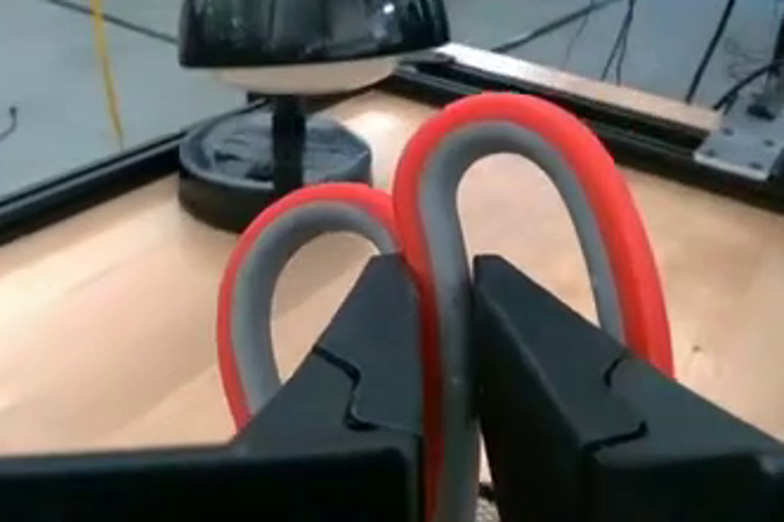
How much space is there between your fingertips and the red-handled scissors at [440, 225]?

Around 1.1 centimeters

